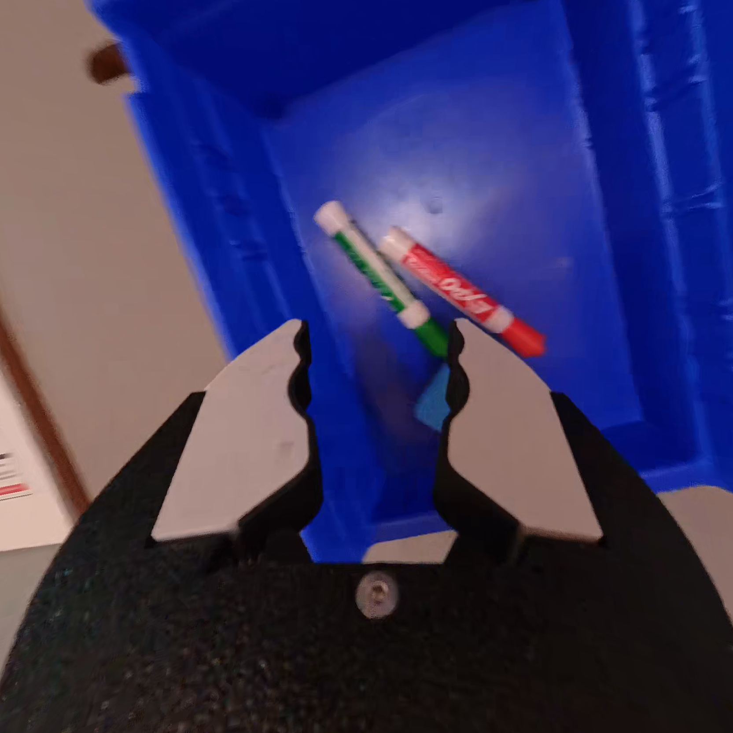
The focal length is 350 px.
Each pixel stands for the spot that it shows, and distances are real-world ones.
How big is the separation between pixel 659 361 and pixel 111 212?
373 mm

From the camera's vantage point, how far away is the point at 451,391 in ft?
0.350

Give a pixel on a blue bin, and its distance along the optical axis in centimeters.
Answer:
[438, 66], 19.6 centimeters

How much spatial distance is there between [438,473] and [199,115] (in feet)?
0.637

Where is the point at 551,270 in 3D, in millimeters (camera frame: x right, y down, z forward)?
(117, -61, 214)

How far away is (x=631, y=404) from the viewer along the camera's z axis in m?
0.228

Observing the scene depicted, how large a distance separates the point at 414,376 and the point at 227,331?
134 millimetres

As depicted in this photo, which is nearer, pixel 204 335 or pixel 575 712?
pixel 575 712

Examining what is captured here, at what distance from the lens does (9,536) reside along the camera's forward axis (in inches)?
14.25

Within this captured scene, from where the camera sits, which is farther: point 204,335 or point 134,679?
point 204,335

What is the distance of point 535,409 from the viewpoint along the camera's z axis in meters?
0.084

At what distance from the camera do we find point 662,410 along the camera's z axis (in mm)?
206

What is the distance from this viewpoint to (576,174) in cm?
19.7

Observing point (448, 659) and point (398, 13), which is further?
point (398, 13)

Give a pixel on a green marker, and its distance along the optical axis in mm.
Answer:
(381,278), 220 mm

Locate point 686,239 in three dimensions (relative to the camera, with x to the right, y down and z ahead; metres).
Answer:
(0.144, -0.057, 0.150)

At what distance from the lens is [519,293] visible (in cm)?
22.1

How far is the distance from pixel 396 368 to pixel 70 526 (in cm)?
33.7

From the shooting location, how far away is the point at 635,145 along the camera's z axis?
159 mm
